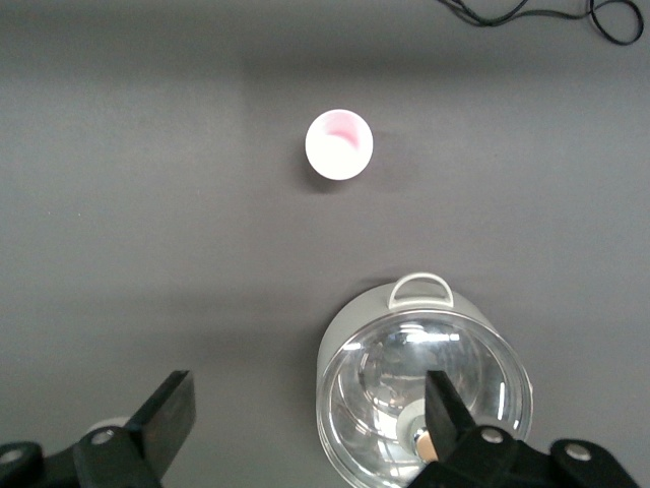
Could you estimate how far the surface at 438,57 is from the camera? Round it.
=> I'd estimate 20 in.
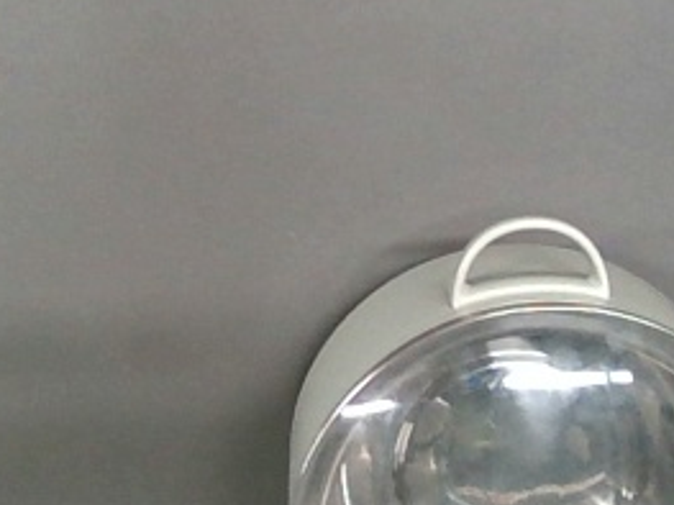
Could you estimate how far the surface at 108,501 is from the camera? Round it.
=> I'd estimate 24 in.
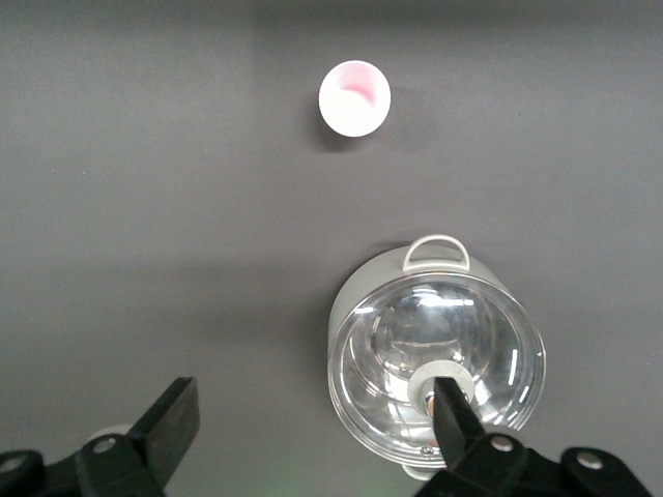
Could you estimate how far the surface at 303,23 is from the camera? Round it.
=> I'd estimate 19 in.
